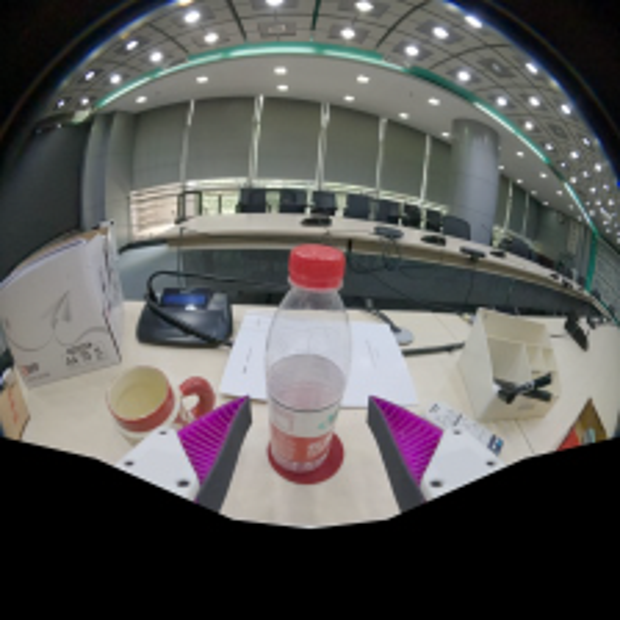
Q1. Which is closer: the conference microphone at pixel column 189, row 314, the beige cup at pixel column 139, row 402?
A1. the beige cup

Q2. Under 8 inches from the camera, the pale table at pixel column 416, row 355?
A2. no

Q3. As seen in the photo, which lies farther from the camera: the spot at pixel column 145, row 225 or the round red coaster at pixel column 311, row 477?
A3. the spot at pixel column 145, row 225

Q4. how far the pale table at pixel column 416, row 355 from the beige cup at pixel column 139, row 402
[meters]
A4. 0.444 meters

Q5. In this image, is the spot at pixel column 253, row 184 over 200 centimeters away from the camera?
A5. yes

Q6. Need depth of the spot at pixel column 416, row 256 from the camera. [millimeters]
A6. 1516 millimeters

